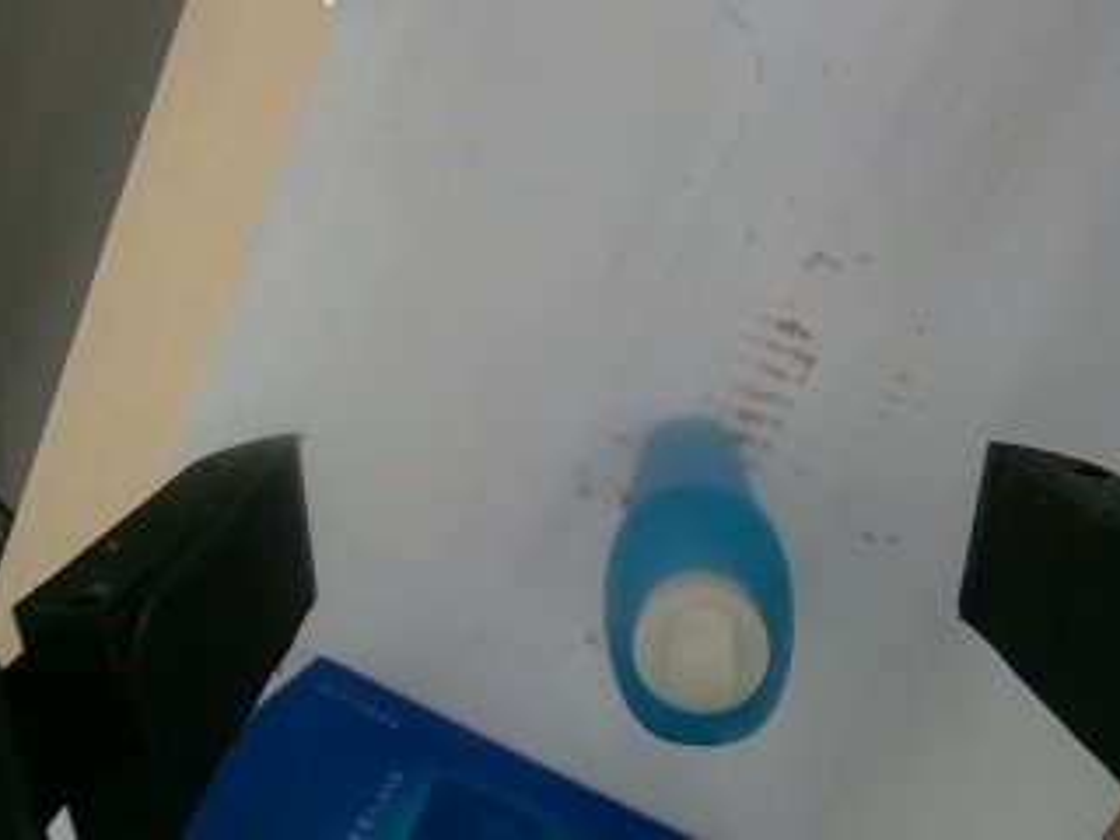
I'm about to grab the white cap seen at (698, 635). How wide is it? Measure in millimeters. Return JSON.
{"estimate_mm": 33}

What's the depth of the white cap seen at (698, 635) in this frame? Measure in millimeters. Return JSON.
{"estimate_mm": 189}

